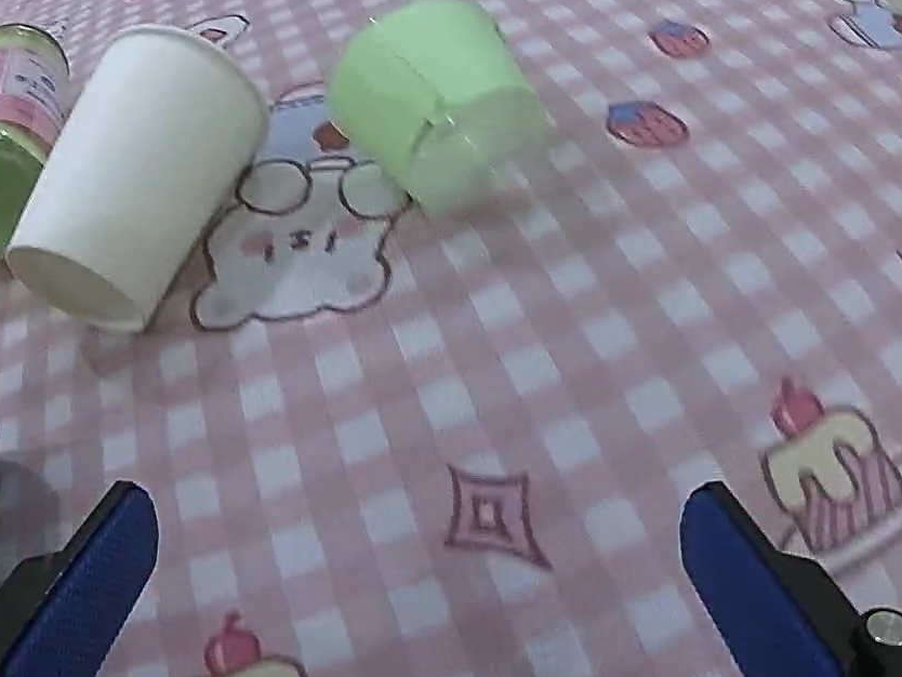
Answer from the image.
> If I poke the white paper cup at (x=169, y=123) on its left side, will it slide toward the centre of the photo?
yes
> If your gaze crosses the photo side to side and lands on the small green cup at (x=427, y=89) later than the white paper cup at (x=169, y=123), which edge is it heading toward, right or left?
right
